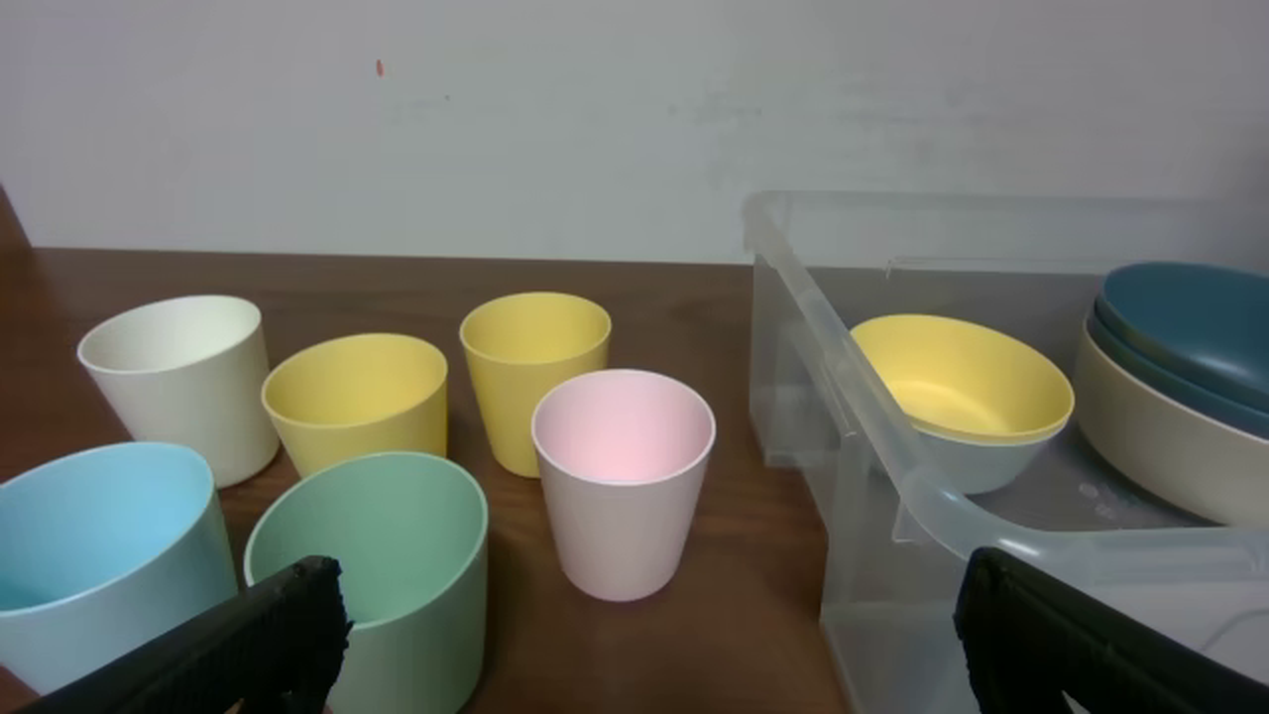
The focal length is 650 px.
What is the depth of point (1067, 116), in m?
0.53
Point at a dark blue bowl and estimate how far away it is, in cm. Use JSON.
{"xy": [1182, 308], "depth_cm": 33.2}
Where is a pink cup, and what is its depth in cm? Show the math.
Position in the image: (623, 419)
Endpoints: (578, 586), (639, 372)
Span in the image = sqrt((639 - 578)**2 + (586 - 372)**2) = 223 px
True span ~ 9.8 cm
Distance from the camera = focal length * true span / span in the image = 650 * 9.8 / 223 = 28.6 cm
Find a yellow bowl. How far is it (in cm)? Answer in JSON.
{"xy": [980, 389], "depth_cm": 37.7}
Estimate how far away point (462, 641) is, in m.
0.22
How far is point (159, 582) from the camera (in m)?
0.20
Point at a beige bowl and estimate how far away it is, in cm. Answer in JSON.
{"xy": [1192, 459], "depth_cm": 30.5}
